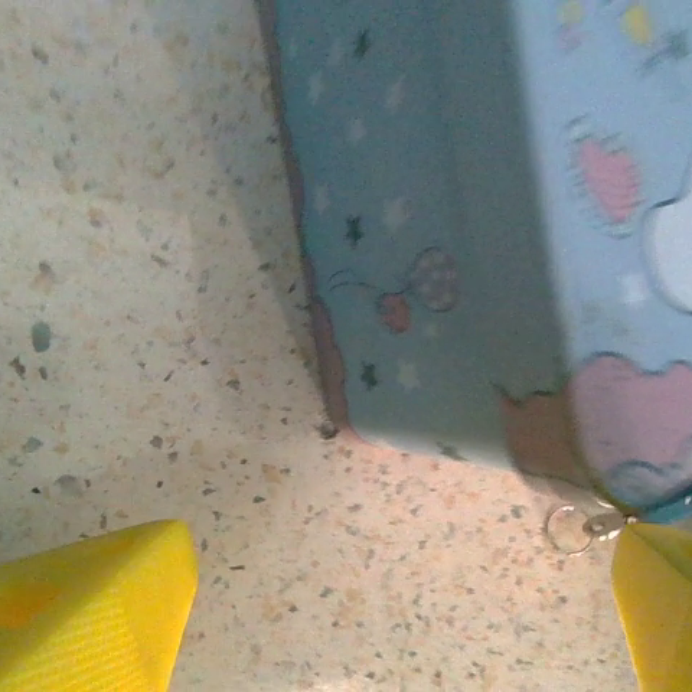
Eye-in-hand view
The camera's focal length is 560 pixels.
Along the gripper's own axes, the box located at (424,216) is offset from the fingertips by 0.3 cm right, 4.9 cm up and 2.6 cm forward.
